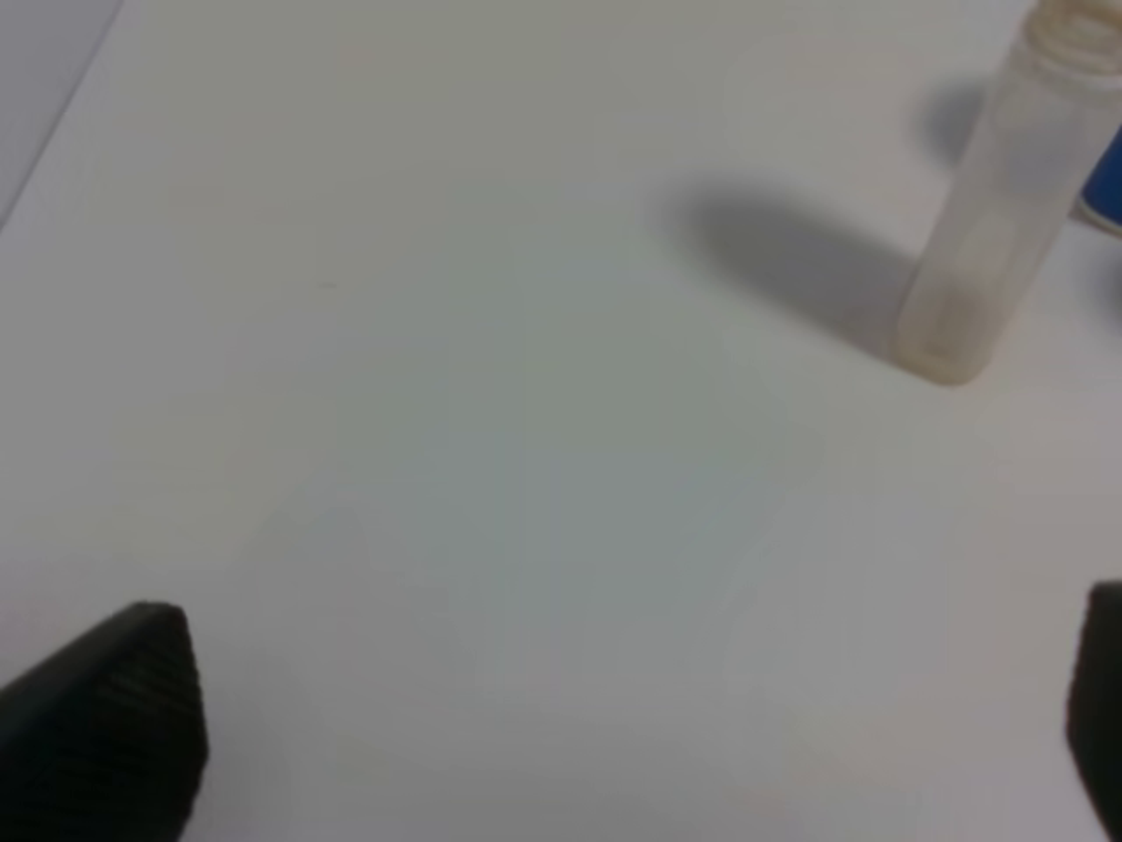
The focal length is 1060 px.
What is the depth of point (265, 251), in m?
0.465
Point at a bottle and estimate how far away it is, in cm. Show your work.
Position in the image: (1049, 118)
Opposite edges: (964, 159), (1068, 211)
Size in the image = sqrt((1068 - 964)^2 + (211 - 159)^2) = 116 px
True size ≈ 3.9 cm
Depth = focal length * true size / size in the image = 1060 * 3.9 / 116 = 35.6 cm
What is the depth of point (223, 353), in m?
0.428
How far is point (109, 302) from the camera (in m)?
0.442
